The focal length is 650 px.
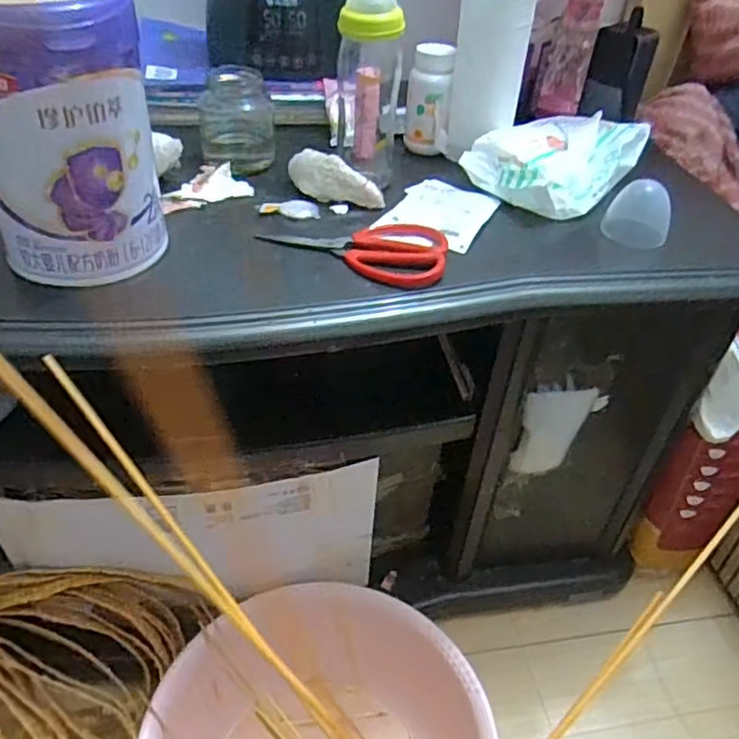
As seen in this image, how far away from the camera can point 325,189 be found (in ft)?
2.028

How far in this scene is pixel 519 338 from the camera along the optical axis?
2.067ft

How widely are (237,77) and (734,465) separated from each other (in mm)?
723

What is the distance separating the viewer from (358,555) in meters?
0.798

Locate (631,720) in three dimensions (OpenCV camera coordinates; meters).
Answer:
(0.330, 0.444, 0.825)

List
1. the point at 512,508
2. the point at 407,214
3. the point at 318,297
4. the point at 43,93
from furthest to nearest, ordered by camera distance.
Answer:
the point at 512,508, the point at 407,214, the point at 318,297, the point at 43,93

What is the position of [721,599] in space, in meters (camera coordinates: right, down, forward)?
(0.503, 0.328, 0.932)

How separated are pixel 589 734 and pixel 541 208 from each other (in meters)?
0.648

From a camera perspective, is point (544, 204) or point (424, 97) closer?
point (544, 204)

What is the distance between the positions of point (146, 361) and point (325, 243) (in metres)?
0.187

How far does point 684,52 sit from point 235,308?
31.23 inches

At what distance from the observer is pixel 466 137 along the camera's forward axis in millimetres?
702

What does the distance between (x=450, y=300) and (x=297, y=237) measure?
14.5 centimetres

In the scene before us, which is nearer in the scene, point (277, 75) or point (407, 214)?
point (407, 214)

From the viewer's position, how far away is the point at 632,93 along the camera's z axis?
734 millimetres

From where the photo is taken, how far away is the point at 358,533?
778 mm

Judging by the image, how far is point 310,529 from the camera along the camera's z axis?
0.775 metres

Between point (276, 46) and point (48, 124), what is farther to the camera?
point (276, 46)

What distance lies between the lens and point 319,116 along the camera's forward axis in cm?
75.8

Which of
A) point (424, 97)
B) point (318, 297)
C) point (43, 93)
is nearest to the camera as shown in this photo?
point (43, 93)

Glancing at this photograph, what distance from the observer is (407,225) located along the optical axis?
1.921ft

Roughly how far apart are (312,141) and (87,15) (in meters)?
0.373

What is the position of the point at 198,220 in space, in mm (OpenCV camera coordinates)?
(-155, -135, 594)
